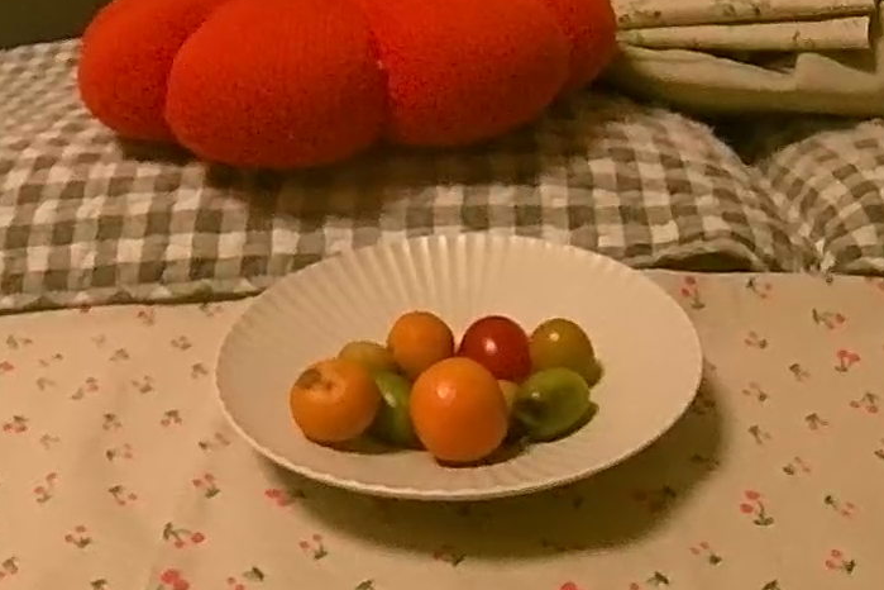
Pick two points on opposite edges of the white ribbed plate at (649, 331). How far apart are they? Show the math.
Physical span: about 21.0 cm
Edges: (216, 387), (700, 350)
Span in the image = sqrt((700 - 216)^2 + (387 - 350)^2) = 485 px
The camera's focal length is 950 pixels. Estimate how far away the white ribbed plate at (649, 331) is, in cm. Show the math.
Distance = focal length * physical span / span in the image = 950 * 21.0 / 485 = 41.1 cm
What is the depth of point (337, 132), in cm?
50.8
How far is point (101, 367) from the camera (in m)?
0.49
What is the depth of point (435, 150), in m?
0.56
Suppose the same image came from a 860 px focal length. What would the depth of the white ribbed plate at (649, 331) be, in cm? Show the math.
Distance = focal length * physical span / span in the image = 860 * 21.0 / 485 = 37.2 cm
